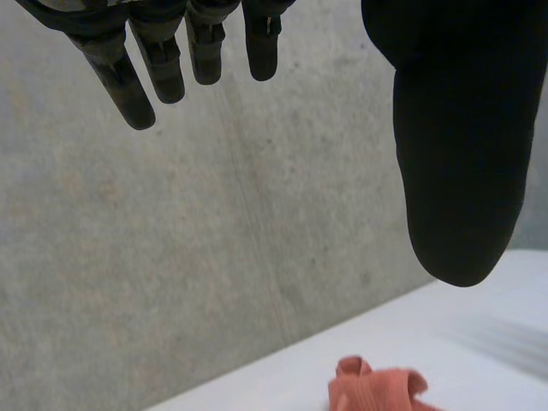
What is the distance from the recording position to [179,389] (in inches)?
24.86

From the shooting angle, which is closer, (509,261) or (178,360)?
(178,360)

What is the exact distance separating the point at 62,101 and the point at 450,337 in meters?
0.80

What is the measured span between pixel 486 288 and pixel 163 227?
2.241ft

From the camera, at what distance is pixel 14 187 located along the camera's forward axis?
0.56 metres

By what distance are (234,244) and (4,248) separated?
38.9 centimetres

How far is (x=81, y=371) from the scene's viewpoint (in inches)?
22.99

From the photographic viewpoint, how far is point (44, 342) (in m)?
0.57

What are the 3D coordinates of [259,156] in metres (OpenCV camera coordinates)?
(-0.031, -0.108, 0.700)

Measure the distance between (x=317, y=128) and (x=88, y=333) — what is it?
1.972ft

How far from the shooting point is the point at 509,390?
435 millimetres

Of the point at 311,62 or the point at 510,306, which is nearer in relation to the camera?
the point at 510,306

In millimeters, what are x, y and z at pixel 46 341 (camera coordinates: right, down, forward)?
(-391, 228, 570)

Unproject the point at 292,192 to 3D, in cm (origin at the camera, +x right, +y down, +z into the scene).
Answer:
(3.7, -3.5, 72.0)

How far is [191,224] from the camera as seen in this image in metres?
0.65

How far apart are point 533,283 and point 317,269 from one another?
0.44 m

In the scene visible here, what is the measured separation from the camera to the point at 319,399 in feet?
1.65

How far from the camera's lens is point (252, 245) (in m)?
0.69

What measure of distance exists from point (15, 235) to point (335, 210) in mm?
602

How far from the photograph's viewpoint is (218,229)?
2.191 feet
